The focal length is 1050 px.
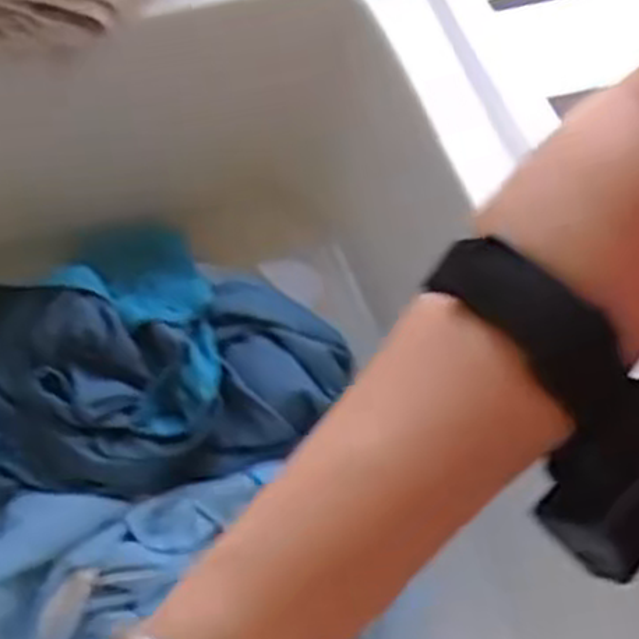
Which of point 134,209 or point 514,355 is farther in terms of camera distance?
point 134,209

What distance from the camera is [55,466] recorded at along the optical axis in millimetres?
575

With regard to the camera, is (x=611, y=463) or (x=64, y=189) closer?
(x=611, y=463)

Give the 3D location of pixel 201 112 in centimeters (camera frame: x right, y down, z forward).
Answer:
(-7.6, -13.3, 67.1)

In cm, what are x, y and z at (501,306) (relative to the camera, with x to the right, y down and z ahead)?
(5.3, -0.4, 32.1)

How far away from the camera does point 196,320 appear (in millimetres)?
601

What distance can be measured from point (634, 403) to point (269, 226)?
0.462 m

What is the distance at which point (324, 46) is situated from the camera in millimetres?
663

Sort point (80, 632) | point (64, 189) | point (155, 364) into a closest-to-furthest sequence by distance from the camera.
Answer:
point (80, 632), point (155, 364), point (64, 189)

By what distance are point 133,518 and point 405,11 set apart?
0.333 m

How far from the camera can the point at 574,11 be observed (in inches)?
37.12

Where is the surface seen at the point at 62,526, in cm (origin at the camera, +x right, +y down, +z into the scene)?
(-14.1, 11.3, 56.4)

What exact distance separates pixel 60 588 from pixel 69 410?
95 millimetres

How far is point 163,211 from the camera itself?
71.8 centimetres

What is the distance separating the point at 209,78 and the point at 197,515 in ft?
0.892

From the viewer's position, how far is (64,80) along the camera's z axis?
1.998 ft

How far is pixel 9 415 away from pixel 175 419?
0.102 metres

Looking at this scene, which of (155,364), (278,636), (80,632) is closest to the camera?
(278,636)

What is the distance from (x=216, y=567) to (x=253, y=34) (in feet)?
1.372

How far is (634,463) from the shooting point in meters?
0.331

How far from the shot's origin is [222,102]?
672 millimetres

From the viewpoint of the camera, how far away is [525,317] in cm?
32.1

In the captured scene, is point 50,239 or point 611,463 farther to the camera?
point 50,239
